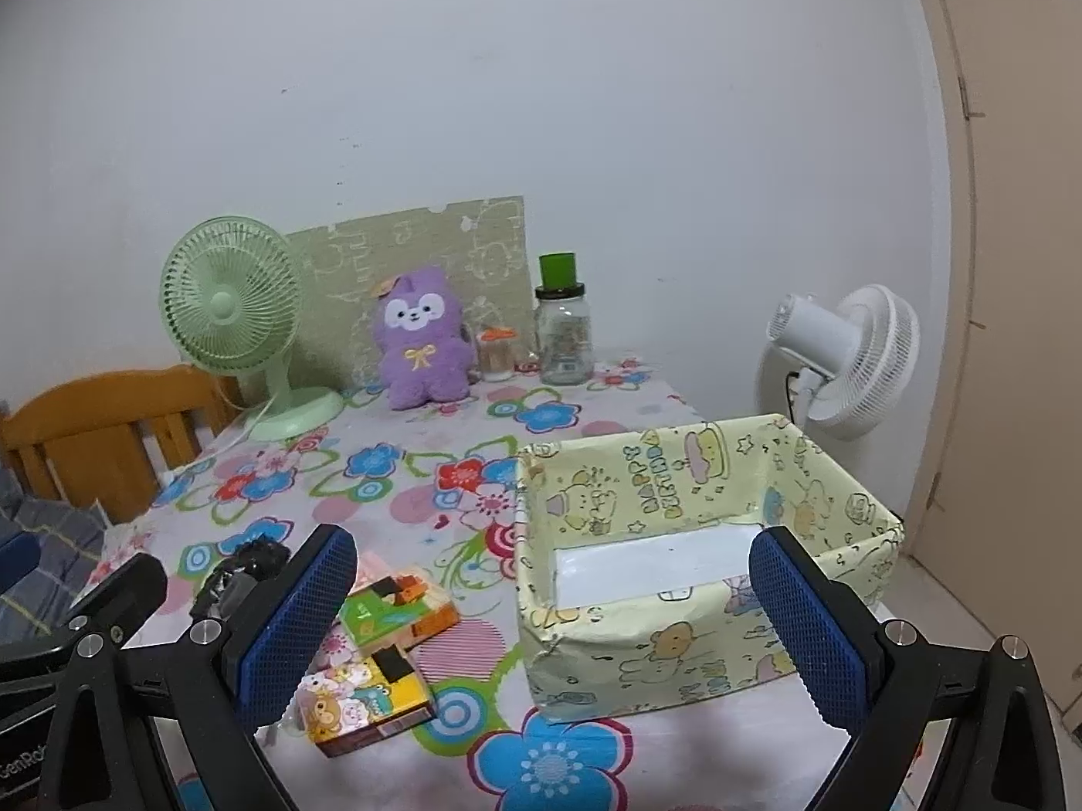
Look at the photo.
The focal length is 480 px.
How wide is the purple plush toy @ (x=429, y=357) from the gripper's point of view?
12.8 centimeters.
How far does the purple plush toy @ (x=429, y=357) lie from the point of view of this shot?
66.2 centimeters.
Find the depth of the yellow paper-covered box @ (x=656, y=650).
17.9 centimeters.
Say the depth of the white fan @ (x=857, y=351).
68.8 centimeters.
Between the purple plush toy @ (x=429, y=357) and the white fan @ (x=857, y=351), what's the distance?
69.5 centimeters.
